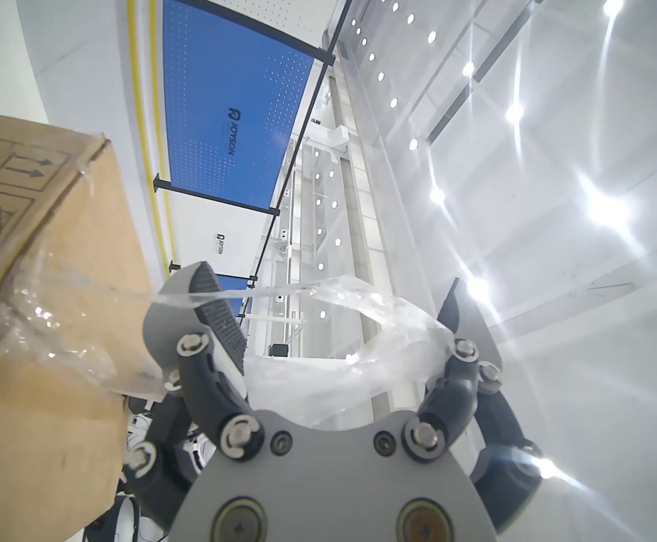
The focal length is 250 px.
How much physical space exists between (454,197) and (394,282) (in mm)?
2383

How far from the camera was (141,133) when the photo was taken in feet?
5.455

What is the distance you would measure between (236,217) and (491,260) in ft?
14.332

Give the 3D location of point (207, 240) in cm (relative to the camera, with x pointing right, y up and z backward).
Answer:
(-146.8, 35.0, -280.1)

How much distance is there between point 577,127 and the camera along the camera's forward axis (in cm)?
318.8

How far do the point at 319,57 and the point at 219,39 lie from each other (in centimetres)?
62.7

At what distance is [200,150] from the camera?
6.434ft

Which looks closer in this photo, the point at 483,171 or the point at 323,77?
the point at 323,77

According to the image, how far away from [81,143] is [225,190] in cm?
240.5

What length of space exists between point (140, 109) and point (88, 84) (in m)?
0.527

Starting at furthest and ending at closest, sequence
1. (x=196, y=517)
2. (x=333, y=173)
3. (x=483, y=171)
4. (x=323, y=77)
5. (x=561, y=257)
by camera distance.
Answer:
(x=333, y=173), (x=483, y=171), (x=561, y=257), (x=323, y=77), (x=196, y=517)

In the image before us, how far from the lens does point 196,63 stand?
1507mm

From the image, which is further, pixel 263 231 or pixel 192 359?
pixel 263 231

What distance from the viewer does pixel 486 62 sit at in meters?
4.436

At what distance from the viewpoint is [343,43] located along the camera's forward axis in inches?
362.87

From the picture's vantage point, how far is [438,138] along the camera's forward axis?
565.3cm

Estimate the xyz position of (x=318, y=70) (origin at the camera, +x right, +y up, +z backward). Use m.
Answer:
(-0.110, 1.344, -1.585)

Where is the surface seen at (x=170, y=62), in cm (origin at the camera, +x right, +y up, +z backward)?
(-106.9, 135.7, -148.5)

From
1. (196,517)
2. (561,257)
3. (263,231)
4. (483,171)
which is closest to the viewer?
(196,517)

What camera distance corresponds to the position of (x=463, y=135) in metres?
5.030

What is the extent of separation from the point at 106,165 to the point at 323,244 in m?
7.694

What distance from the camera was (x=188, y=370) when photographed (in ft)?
0.236

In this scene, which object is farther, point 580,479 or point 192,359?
point 580,479
